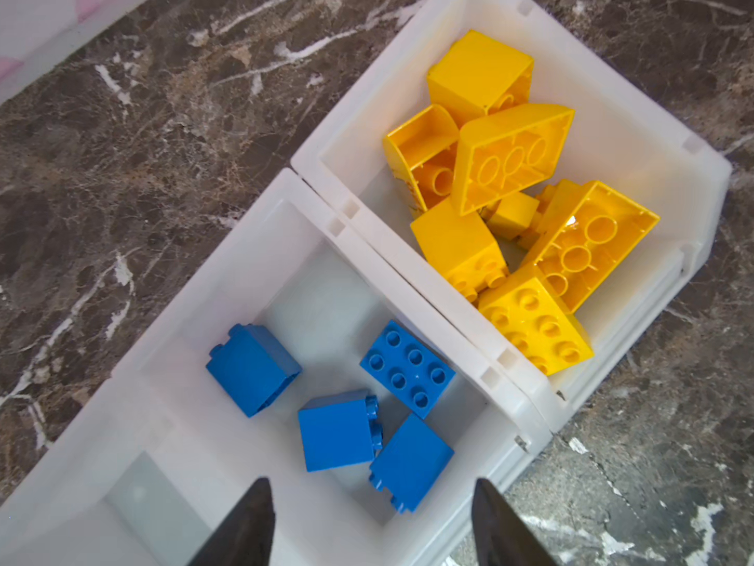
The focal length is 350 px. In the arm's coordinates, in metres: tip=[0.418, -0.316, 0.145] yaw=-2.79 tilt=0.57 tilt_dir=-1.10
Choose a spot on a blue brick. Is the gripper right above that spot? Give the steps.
Blue brick: at (408, 466)
Going straight down, the gripper lands at: (387, 403)
Error right in the picture ≈ 0.012 m
Error up in the picture ≈ -0.031 m
Picture right, in the arm's axes = (cos(yaw), sin(yaw)) = (cos(-2.79), sin(-2.79)) = (-0.939, -0.344)
Picture up, in the arm's axes = (-sin(yaw), cos(yaw)) = (0.344, -0.939)
Move = error right × picture right + error up × picture up = 0.012 × (-0.939, -0.344) + (-0.031) × (0.344, -0.939) = (-0.022, 0.025) m
New position = tip + move = (0.418, -0.316) + (-0.022, 0.025) = (0.396, -0.291) m
Distance to move = √((-0.022)² + 0.025²) = 0.033 m
Lined up (within 0.02 m)? 0.033 ≥ 0.02, so no
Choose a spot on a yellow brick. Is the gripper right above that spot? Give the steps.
Yellow brick: at (526, 311)
Going straight down, the gripper lands at: (387, 403)
Error right in the picture ≈ 0.068 m
Error up in the picture ≈ 0.051 m
Picture right, in the arm's axes = (cos(yaw), sin(yaw)) = (cos(-2.79), sin(-2.79)) = (-0.939, -0.344)
Picture up, in the arm's axes = (-sin(yaw), cos(yaw)) = (0.344, -0.939)
Move = error right × picture right + error up × picture up = 0.068 × (-0.939, -0.344) + 0.051 × (0.344, -0.939) = (-0.046, -0.071) m
New position = tip + move = (0.418, -0.316) + (-0.046, -0.071) = (0.372, -0.387) m
Distance to move = √((-0.046)² + (-0.071)²) = 0.085 m
Lined up (within 0.02 m)? 0.085 ≥ 0.02, so no
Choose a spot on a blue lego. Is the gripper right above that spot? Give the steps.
Blue lego: at (253, 365)
Going straight down, the gripper lands at: (387, 403)
Error right in the picture ≈ -0.074 m
Error up in the picture ≈ 0.025 m
Picture right, in the arm's axes = (cos(yaw), sin(yaw)) = (cos(-2.79), sin(-2.79)) = (-0.939, -0.344)
Picture up, in the arm's axes = (-sin(yaw), cos(yaw)) = (0.344, -0.939)
Move = error right × picture right + error up × picture up = -0.074 × (-0.939, -0.344) + 0.025 × (0.344, -0.939) = (0.078, 0.002) m
New position = tip + move = (0.418, -0.316) + (0.078, 0.002) = (0.496, -0.314) m
Distance to move = √(0.078² + 0.002²) = 0.078 m
Lined up (within 0.02 m)? 0.078 ≥ 0.02, so no
